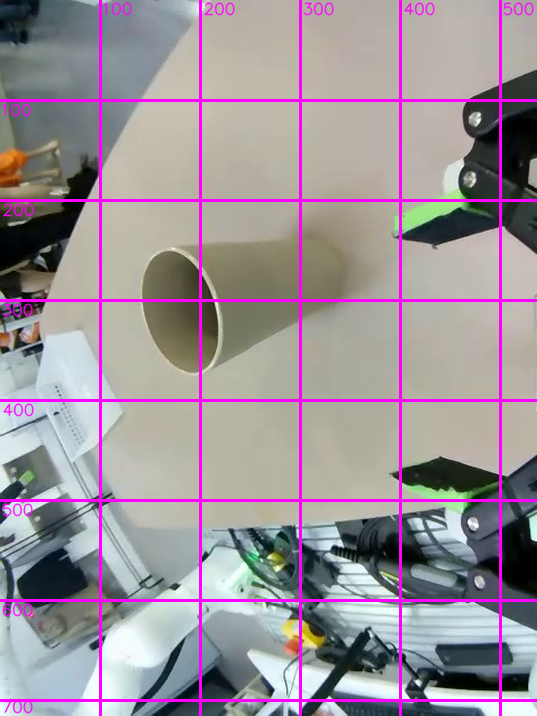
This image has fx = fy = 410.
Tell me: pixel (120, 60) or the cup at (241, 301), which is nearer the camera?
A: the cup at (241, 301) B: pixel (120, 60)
A
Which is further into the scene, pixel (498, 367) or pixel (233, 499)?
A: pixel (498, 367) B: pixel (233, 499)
B
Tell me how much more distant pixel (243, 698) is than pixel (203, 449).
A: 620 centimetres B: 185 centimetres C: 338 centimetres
B
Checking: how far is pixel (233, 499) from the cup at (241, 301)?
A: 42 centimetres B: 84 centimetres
A
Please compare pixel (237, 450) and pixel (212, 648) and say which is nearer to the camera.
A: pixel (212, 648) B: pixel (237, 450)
B
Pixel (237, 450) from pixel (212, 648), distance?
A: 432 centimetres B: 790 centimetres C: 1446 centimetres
A
